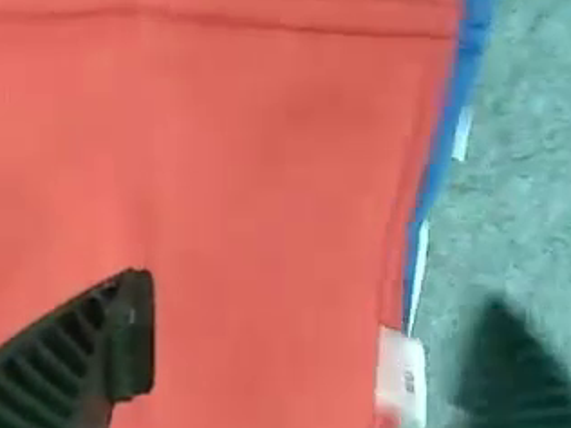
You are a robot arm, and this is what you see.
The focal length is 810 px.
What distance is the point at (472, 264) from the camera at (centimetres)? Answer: 26.0 cm
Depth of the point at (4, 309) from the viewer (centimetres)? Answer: 18.2 cm
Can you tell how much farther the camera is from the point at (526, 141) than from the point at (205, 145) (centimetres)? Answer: 8.4 cm
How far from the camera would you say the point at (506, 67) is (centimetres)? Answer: 24.7 cm
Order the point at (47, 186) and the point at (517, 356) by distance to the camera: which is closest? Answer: The point at (517, 356)
